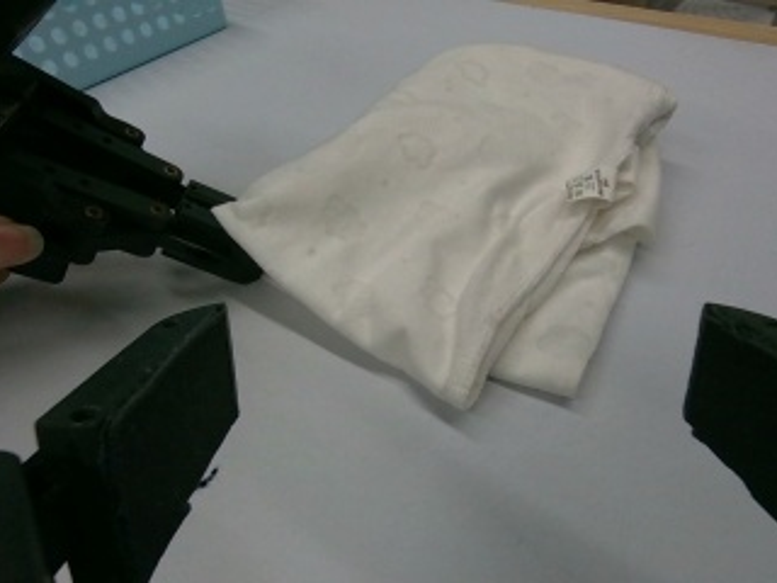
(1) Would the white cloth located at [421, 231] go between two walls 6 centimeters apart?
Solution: no
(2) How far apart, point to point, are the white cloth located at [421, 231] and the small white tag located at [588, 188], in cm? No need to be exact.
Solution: roughly 7 centimeters
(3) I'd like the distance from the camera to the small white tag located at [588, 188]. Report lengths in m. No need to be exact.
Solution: roughly 0.20 meters
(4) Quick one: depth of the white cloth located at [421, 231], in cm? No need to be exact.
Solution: roughly 20 centimeters
